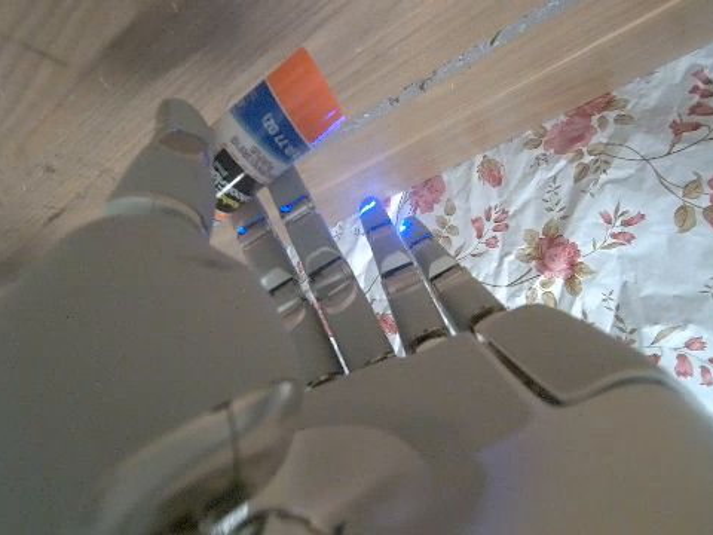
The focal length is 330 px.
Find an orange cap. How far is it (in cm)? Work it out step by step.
Position in the image: (297, 82)
Endpoints: (286, 110), (325, 84)
Size in the image = √((325 - 286)² + (110 - 84)²) = 47 px
Actual size ≈ 1.6 cm
Distance = focal length · actual size / size in the image = 330 · 1.6 / 47 = 11.2 cm
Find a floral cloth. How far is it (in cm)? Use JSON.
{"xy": [651, 217], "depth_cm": 40.6}
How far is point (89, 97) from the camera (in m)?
0.174
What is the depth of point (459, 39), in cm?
23.2
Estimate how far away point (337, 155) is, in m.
0.340
